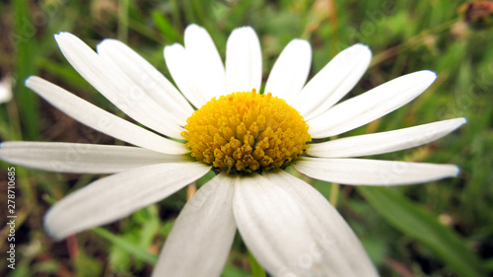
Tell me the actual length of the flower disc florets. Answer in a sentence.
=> In the real world, the longest dimension of the flower disc florets is about 1.6 centimeters.
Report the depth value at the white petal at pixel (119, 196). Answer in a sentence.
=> The depth of the white petal at pixel (119, 196) is 5.4 centimeters.
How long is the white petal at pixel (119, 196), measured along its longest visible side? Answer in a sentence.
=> In real life, the white petal at pixel (119, 196) is about 1.7 centimeters long.
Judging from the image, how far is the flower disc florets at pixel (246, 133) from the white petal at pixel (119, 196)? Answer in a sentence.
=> The flower disc florets at pixel (246, 133) and the white petal at pixel (119, 196) are 2.1 centimeters apart.
